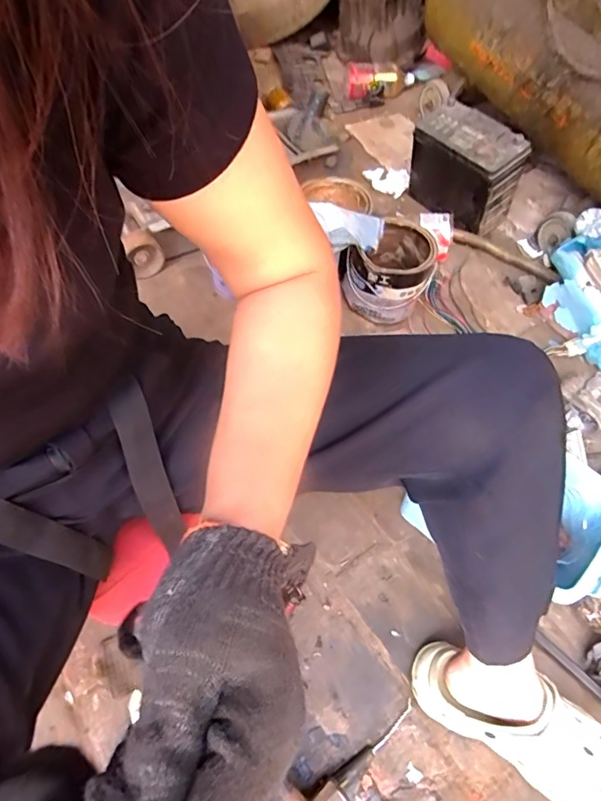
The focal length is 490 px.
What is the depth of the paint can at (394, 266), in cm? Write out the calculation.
Endpoints: (389, 217), (389, 326)
Real size ≈ 22.2 cm
Size in pixels = 326 - 217 = 109 px
Depth = focal length * real size / size in pixels = 490 * 22.2 / 109 = 99.8 cm
